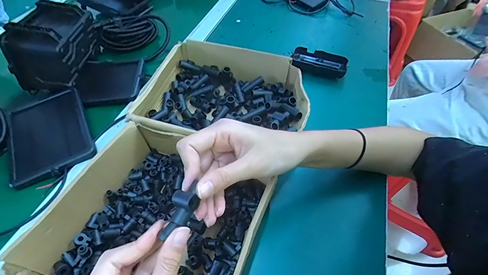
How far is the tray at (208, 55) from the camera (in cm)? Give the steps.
Edge pixels: (138, 96), (306, 122)
Physical size ≈ 27.4 cm
Apparent size = √((306 - 138)² + (122 - 96)²) = 170 px
Focal length ≈ 260 px
Distance from the camera = focal length · physical size / apparent size = 260 · 27.4 / 170 = 41.9 cm
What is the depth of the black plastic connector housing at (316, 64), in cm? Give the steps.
Edge pixels: (291, 57), (347, 68)
Physical size ≈ 11.6 cm
Apparent size = √((347 - 291)² + (68 - 57)²) = 57 px
Distance from the camera = focal length · physical size / apparent size = 260 · 11.6 / 57 = 52.9 cm
